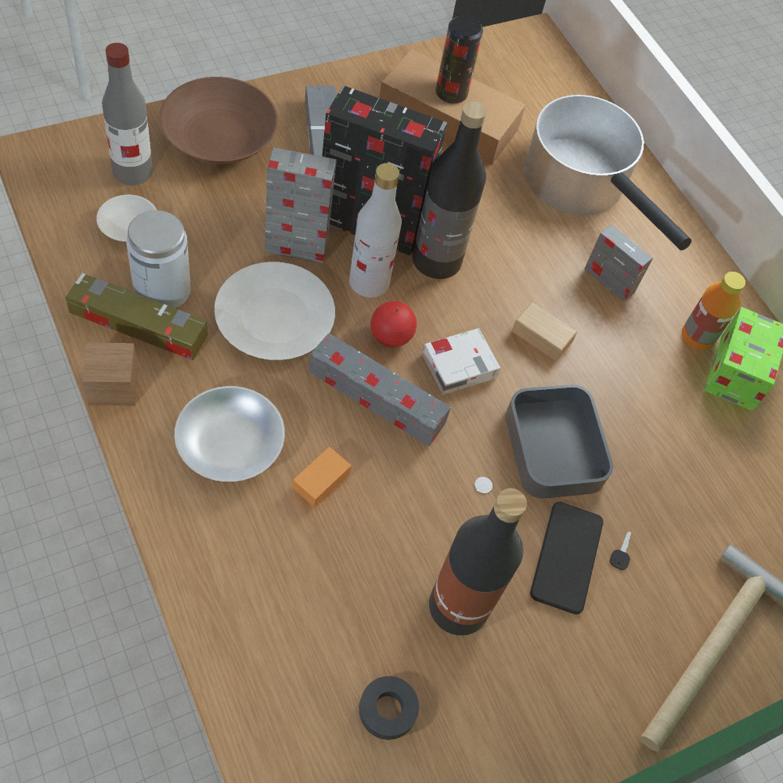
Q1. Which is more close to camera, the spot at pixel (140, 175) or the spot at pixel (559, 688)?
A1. the spot at pixel (559, 688)

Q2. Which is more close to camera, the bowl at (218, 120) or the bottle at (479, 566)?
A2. the bottle

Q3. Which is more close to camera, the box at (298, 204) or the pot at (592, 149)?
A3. the box

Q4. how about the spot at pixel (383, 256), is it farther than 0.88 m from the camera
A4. yes

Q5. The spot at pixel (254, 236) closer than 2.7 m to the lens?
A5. yes

